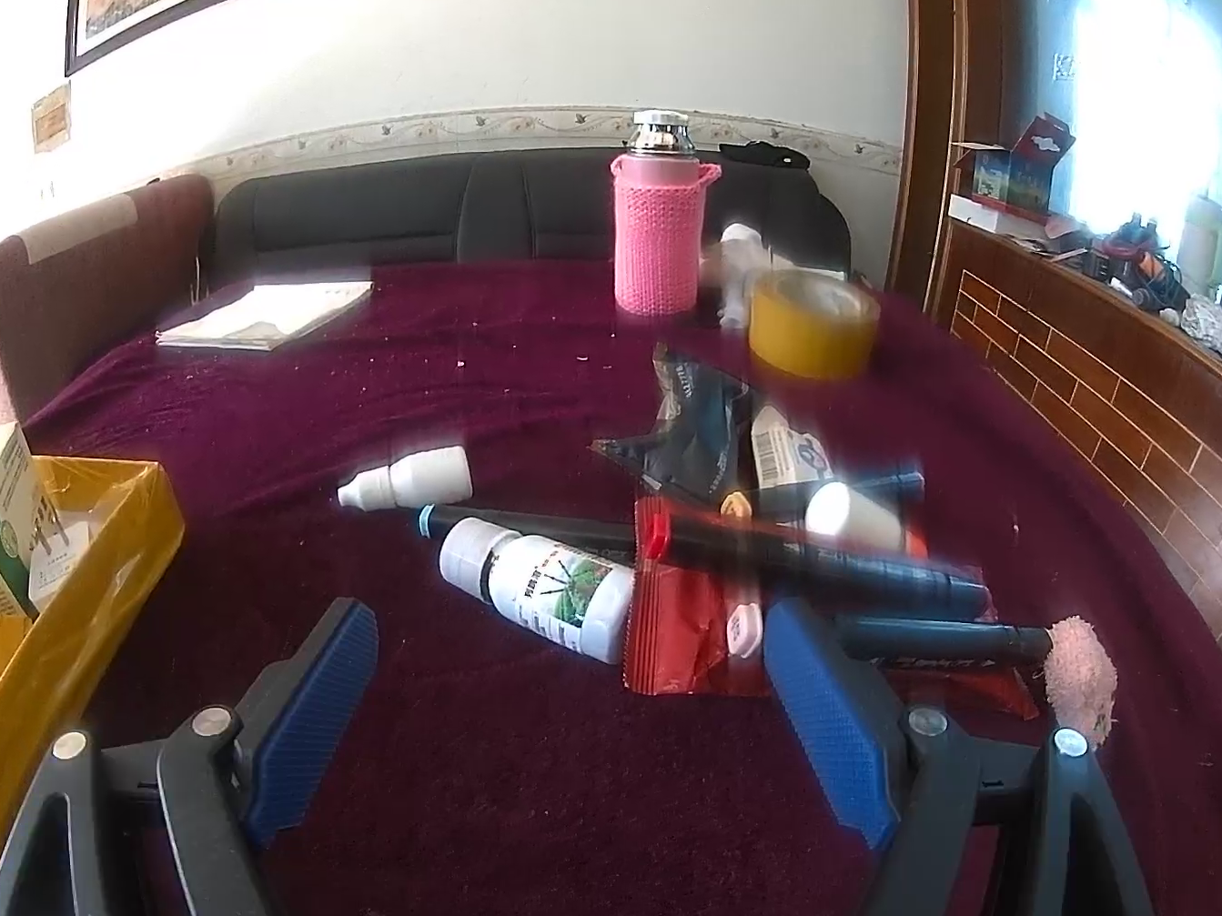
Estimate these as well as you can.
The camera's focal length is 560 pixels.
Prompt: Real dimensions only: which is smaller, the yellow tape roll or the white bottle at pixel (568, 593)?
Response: white bottle

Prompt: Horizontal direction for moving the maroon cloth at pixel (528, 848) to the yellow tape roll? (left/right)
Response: right

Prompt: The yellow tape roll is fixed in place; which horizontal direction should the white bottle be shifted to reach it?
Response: right

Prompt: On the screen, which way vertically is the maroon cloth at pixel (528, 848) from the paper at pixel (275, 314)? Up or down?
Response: down

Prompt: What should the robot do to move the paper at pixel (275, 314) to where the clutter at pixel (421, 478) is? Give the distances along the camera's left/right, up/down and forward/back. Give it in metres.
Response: right 0.226, down 0.154, back 0.243

